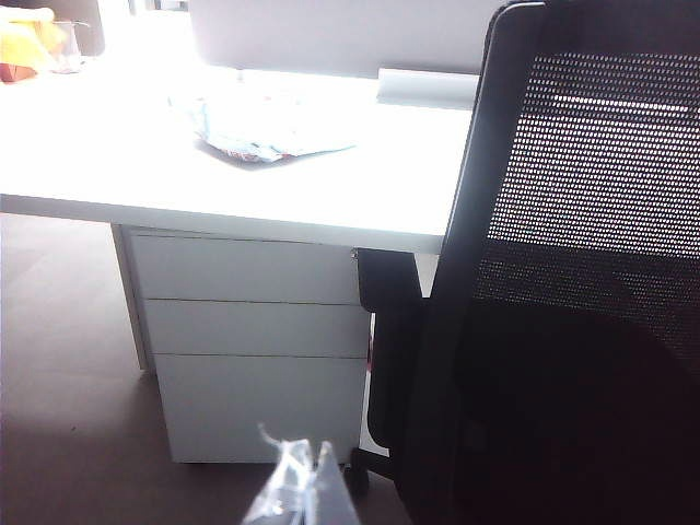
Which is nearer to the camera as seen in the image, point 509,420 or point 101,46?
point 509,420

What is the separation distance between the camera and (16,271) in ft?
5.779

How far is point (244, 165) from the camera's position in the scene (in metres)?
0.667

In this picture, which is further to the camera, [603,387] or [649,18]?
[603,387]

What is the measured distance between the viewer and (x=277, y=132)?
696 millimetres

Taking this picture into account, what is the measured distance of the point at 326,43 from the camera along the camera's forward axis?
108.3cm

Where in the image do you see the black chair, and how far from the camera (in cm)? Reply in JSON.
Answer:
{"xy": [580, 328], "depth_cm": 49.2}

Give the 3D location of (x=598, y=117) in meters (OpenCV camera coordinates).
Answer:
(0.181, -0.110, 0.377)

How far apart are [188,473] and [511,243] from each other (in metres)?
0.987

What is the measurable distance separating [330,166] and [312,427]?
24.66 inches

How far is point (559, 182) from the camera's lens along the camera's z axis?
1.360 ft

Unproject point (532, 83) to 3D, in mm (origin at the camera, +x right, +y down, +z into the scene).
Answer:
(127, -132, 366)

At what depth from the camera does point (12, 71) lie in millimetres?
981

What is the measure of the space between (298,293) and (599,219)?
22.48 inches

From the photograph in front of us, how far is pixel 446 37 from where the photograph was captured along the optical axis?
1052mm

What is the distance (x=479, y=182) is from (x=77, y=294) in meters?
1.635

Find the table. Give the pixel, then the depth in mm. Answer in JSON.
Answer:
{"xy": [163, 163], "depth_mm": 657}

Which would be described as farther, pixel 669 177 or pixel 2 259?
pixel 2 259

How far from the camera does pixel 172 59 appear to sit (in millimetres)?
1277
